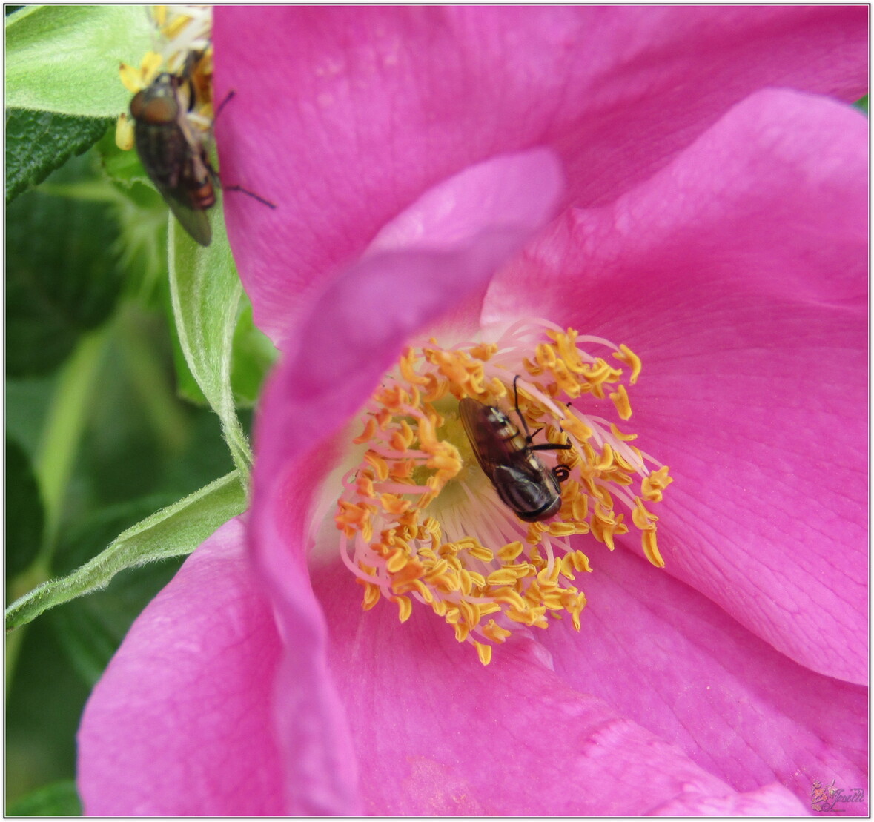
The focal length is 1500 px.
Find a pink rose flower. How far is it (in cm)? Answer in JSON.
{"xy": [617, 264], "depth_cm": 9.3}
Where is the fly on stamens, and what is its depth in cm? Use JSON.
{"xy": [514, 460], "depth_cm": 9.9}
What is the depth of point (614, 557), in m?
0.104
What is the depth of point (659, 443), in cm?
10.2
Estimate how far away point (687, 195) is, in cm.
8.7
